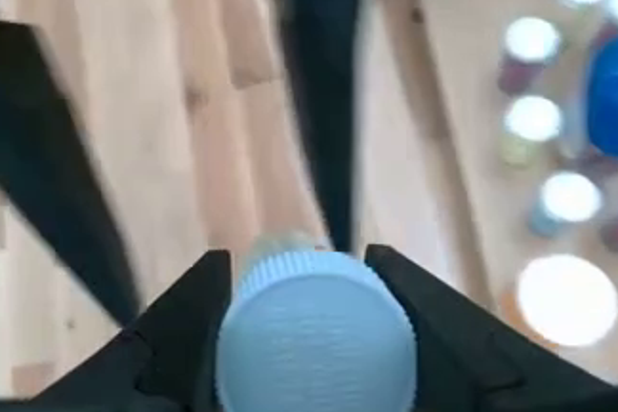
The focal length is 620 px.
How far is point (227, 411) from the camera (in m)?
0.077
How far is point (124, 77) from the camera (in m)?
0.552
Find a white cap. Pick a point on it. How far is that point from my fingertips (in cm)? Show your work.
Where the fingertips would meet: at (291, 275), depth ≈ 10.9 cm
White cap: at (319, 350), depth ≈ 7.7 cm
Ahead = object depth − fingertip depth = 7.7 − 10.9 = -3.2 cm
Right of the fingertips ≈ 0.0 cm
Down from the fingertips ≈ 0.4 cm
Total distance = √(ahead² + right² + down²) = √((-3.2)² + 0.0² + 0.4²) = 3.2 cm
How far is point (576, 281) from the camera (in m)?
0.316
